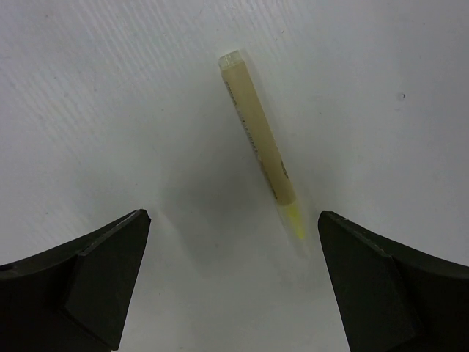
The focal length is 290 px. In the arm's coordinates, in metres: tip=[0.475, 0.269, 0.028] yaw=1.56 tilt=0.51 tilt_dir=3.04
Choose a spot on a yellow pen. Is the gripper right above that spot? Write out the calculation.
Yellow pen: at (260, 139)
Going straight down, the gripper lands at: (231, 202)
Offset right in the picture ~ 0.015 m
Offset up in the picture ~ 0.037 m
Picture right, in the arm's axes = (cos(yaw), sin(yaw)) = (cos(1.56), sin(1.56)) = (0.011, 1.000)
Picture up, in the arm's axes = (-sin(yaw), cos(yaw)) = (-1.000, 0.011)
Move = offset right * picture right + offset up * picture up = 0.015 * (0.011, 1.000) + 0.037 * (-1.000, 0.011) = (-0.037, 0.015) m
Goal = tip + move = (0.475, 0.269) + (-0.037, 0.015) = (0.438, 0.284) m
Length of the move = sqrt((-0.037)**2 + 0.015**2) = 0.040 m
Lined up (within 0.02 m)? 0.040 >= 0.02, so no
